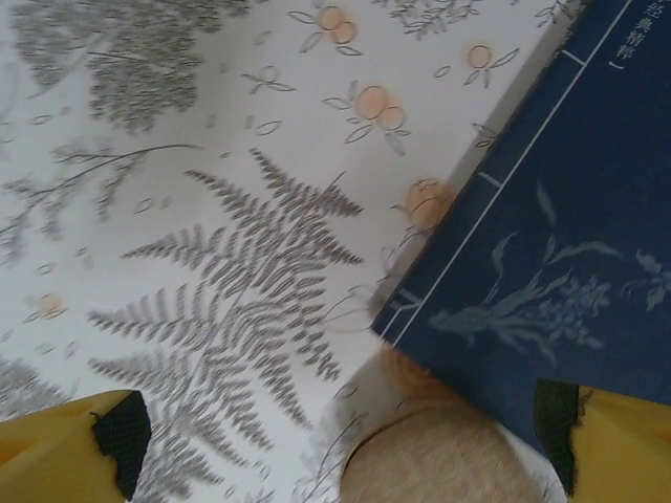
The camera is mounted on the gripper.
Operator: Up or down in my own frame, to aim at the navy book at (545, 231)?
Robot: Up, in the image.
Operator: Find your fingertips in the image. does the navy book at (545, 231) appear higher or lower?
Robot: In the image, the navy book at (545, 231) appears higher than the fingertips.
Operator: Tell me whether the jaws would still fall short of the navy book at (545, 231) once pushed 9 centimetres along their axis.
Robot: No
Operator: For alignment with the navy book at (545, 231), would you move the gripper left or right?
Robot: The navy book at (545, 231)? right.
